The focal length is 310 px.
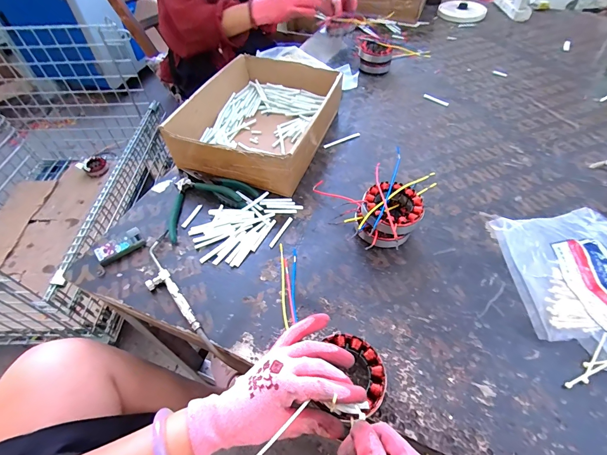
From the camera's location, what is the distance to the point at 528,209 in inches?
20.53

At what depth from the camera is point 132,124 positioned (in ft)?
3.99

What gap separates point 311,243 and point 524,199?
1.249ft

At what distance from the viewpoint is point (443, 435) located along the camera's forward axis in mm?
323

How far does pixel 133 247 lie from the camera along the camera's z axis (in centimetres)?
46.7

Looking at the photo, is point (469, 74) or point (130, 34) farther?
point (130, 34)

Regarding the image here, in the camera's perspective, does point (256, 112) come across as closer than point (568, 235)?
No

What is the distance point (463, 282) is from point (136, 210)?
0.52 m

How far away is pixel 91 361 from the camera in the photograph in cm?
40.0

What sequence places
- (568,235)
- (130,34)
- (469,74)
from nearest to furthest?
(568,235)
(469,74)
(130,34)

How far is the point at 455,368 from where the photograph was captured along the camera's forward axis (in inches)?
14.36

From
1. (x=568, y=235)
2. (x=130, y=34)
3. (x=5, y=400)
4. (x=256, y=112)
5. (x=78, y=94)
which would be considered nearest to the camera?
(x=5, y=400)

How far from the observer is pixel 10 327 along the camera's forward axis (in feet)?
2.66

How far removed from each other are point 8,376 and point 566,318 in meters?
0.68

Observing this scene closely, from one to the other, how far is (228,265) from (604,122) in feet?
2.81

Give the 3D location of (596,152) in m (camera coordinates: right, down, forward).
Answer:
(0.577, -0.147, 0.610)

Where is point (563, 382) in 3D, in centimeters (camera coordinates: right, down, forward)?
(29.5, 17.6, 35.2)

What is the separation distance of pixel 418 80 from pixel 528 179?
0.40 metres

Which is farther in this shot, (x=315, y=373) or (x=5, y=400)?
(x=5, y=400)

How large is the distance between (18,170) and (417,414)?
5.287ft

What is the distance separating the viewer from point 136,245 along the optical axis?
0.47 meters

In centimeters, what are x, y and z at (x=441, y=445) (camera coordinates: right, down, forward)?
(14.1, 22.4, 31.8)

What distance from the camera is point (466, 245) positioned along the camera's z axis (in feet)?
1.57
